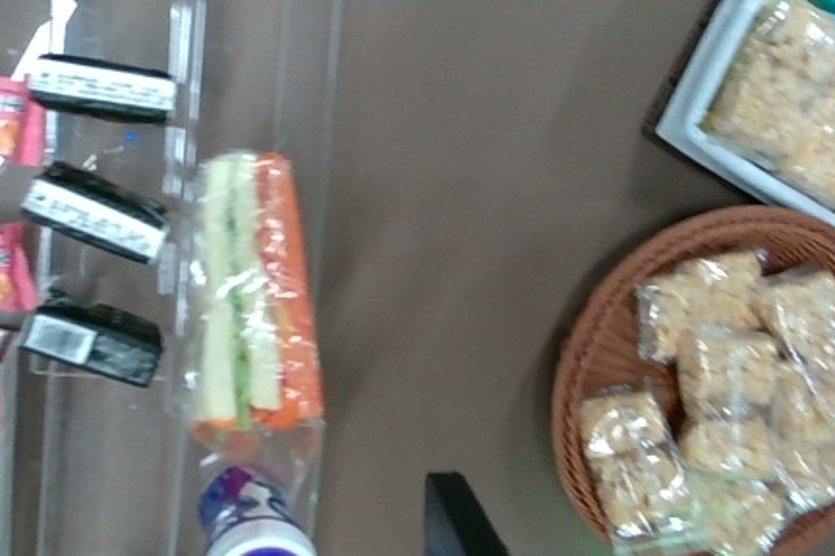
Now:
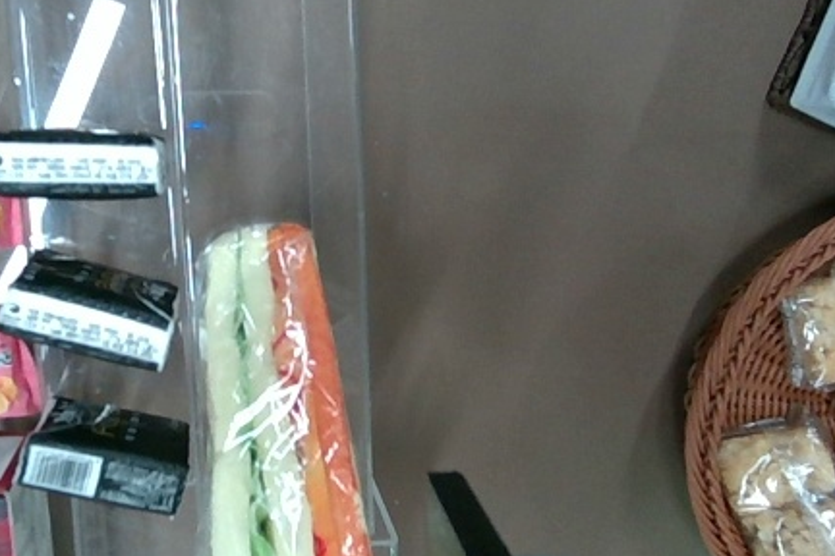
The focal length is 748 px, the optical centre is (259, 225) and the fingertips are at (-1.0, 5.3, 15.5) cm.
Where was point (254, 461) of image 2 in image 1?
[238, 311]
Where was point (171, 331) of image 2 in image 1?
[165, 231]
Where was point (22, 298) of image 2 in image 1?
[47, 189]
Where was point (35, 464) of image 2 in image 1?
[38, 331]
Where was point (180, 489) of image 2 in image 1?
[156, 364]
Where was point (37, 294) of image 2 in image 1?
[61, 187]
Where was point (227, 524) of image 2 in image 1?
[216, 349]
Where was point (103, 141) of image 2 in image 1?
[131, 71]
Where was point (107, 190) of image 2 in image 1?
[129, 110]
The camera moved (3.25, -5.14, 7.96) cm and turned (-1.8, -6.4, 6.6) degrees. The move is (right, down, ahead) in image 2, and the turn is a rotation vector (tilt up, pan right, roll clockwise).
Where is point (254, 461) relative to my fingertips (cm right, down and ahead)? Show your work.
Same point in image 1: (238, 311)
Lens distortion: small
Without the rotation = (238, 311) rotated by (1.8, 6.4, -6.6) degrees = (330, 285)
Parallax in y = 285 - 461 = -176 px
Pixels from centre = 285 - 225 = 60 px
Depth = (focal length * move down - pixels from centre * move ahead) / parallax = (748 * (-5.14) - 60 * 7.96) / (-176) = (-3844.72 - 477.6) / (-176) = -4322.32 / (-176) = 24.6 cm
Right of the camera = (x - centre x) * depth / focal length = (254 - 259) * 24.6 / 748 = -0.2 cm
Down from the camera = (y - centre y) * depth / focal length = (461 - 225) * 24.6 / 748 = 7.8 cm
Offset = (right, down, depth) - fingertips = (-0.2, 7.8, 24.6) - (-1.0, 5.3, 15.5) = (0.8, 2.5, 9.1) cm
Between the fingers? no
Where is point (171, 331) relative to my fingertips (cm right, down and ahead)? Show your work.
Same point in image 1: (165, 231)
Lens distortion: small
Without the rotation = (165, 231) rotated by (1.8, 6.4, -6.6) degrees = (249, 213)
Parallax in y = 213 - 331 = -118 px
Pixels from centre = 213 - 225 = -12 px
Depth = (focal length * move down - pixels from centre * move ahead) / parallax = (748 * (-5.14) - (-12) * 7.96) / (-118) = (-3844.72 - (-95.52)) / (-118) = -3749.2 / (-118) = 31.8 cm
Right of the camera = (x - centre x) * depth / focal length = (171 - 259) * 31.8 / 748 = -3.7 cm
Down from the camera = (y - centre y) * depth / focal length = (331 - 225) * 31.8 / 748 = 4.5 cm
Offset = (right, down, depth) - fingertips = (-3.7, 4.5, 31.8) - (-1.0, 5.3, 15.5) = (-2.7, -0.8, 16.3) cm
Between the fingers? no
